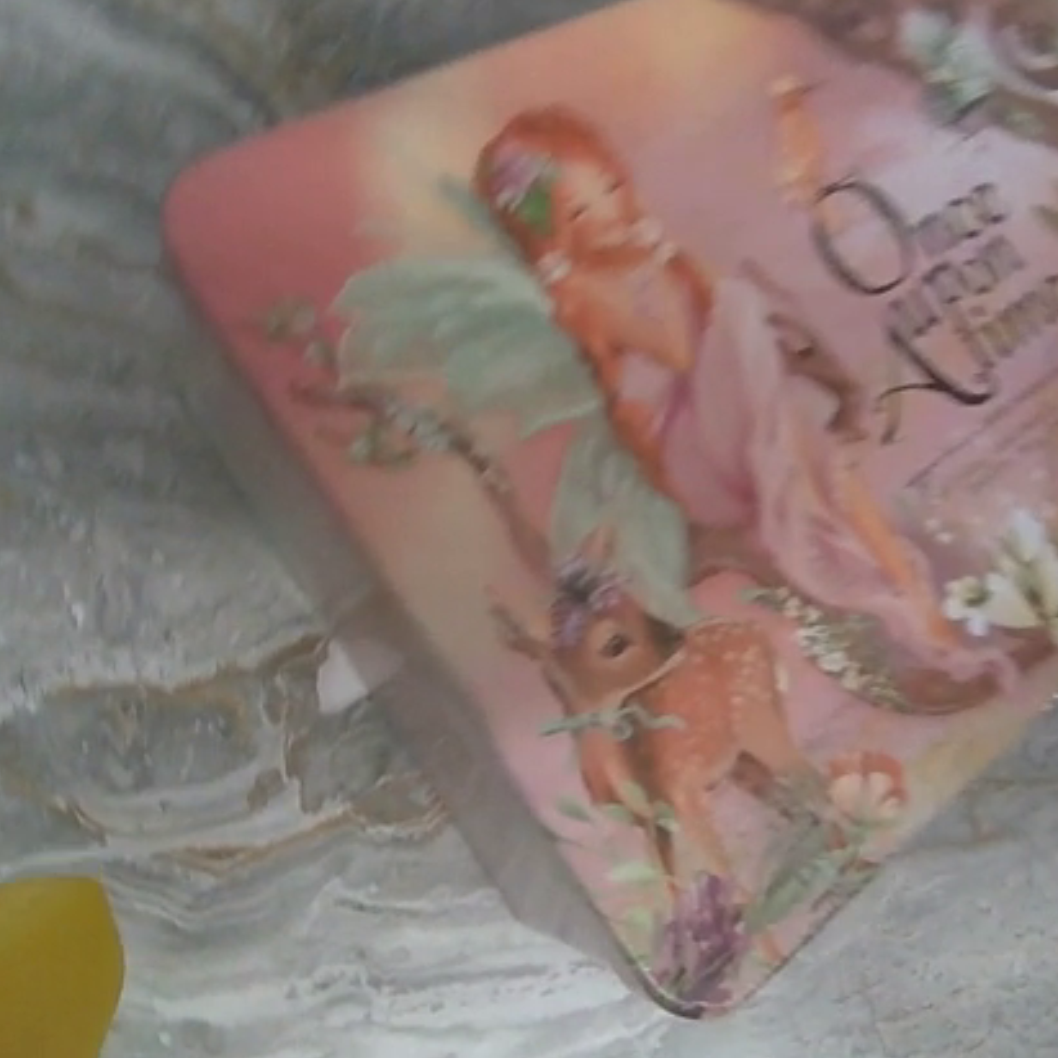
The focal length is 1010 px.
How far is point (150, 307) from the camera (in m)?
0.25
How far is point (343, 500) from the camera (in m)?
0.17
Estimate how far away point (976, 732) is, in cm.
21.2
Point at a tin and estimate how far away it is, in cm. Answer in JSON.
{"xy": [724, 454], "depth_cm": 20.2}
